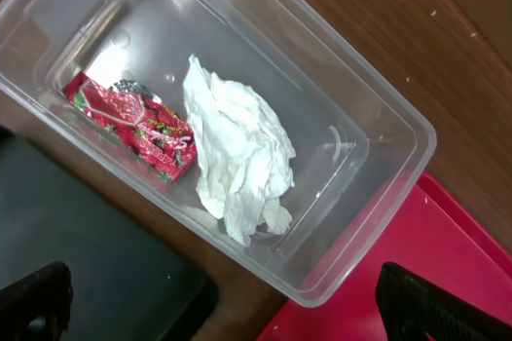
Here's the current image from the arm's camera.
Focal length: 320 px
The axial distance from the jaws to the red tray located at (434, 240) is 23.7 cm.
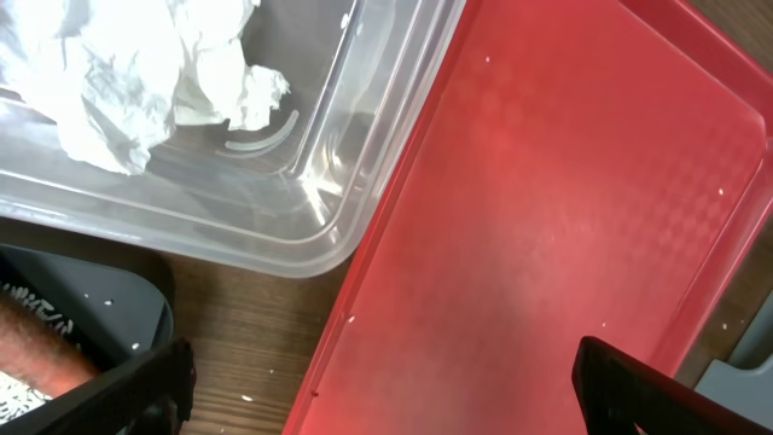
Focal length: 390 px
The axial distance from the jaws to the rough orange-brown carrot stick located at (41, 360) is 6.3 cm.
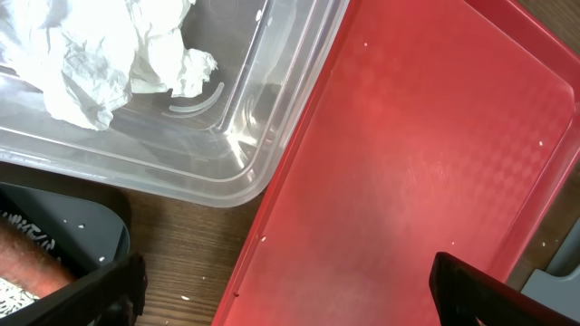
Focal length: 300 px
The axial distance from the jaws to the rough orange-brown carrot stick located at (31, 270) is 6.3 cm.
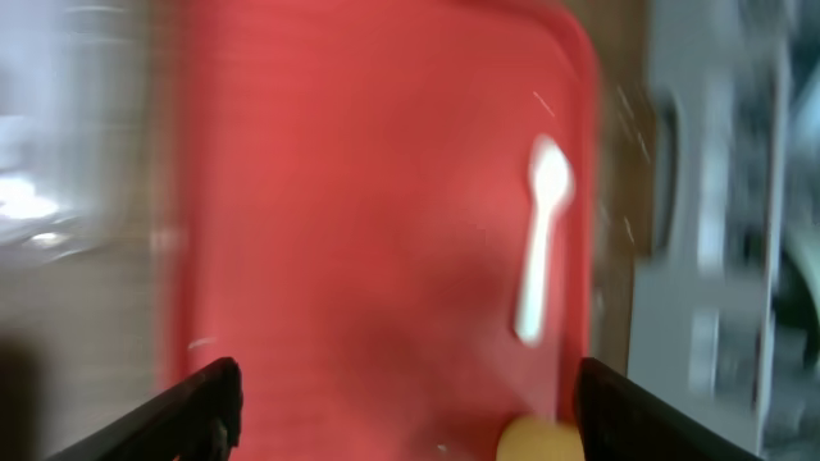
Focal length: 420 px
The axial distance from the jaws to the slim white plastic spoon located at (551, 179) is 24.5 cm.
